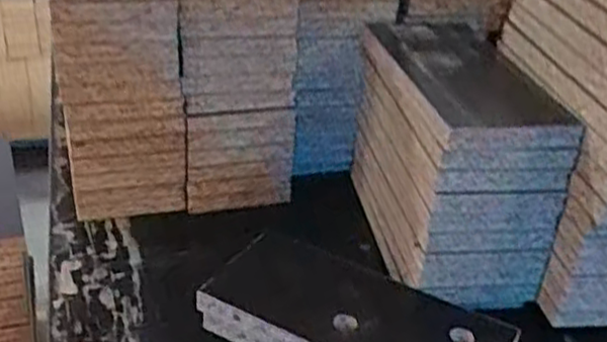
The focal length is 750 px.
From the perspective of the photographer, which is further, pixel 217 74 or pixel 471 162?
pixel 217 74

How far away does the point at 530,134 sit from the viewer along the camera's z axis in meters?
0.491

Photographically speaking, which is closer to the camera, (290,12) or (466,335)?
(466,335)

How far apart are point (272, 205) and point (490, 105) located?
0.681 ft

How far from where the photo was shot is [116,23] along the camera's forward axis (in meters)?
0.585

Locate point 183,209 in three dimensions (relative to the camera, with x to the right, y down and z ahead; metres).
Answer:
(-0.105, 0.034, 0.651)

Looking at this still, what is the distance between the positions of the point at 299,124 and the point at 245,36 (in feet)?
0.317

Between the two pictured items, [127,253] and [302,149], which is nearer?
[127,253]

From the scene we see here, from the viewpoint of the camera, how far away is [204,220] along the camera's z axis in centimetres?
63.5

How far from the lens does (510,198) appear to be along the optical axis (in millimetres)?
510

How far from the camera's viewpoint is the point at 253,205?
0.673 meters

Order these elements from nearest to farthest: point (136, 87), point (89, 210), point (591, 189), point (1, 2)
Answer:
point (591, 189) → point (136, 87) → point (89, 210) → point (1, 2)

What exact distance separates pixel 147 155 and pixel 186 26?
0.362 feet

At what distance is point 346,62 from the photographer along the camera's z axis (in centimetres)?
68.1

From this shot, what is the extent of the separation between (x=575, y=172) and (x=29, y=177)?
85.84 inches

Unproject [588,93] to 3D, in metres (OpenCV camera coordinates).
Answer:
(0.191, -0.052, 0.512)

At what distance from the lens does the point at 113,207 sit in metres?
0.637

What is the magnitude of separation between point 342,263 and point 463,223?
3.45 inches

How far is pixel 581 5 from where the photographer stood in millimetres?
532

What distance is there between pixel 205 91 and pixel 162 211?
0.372 ft

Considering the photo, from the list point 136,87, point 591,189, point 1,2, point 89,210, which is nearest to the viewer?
point 591,189

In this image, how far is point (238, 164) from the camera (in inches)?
25.45

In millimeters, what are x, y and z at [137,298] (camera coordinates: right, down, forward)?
(-123, 95, 546)
